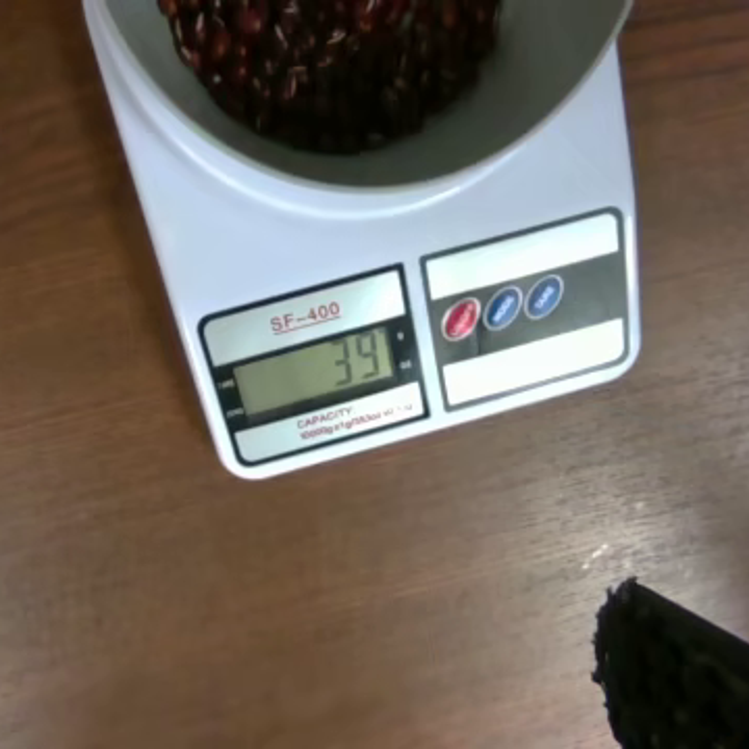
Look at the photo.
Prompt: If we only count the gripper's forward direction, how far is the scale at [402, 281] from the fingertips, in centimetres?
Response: The gripper's remaining advance to be level with the scale at [402, 281] is 13.8 centimetres.

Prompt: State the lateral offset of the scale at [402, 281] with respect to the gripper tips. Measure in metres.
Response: Lining my fingers up with the scale at [402, 281] takes a sideways move of 0.035 metres to the right.

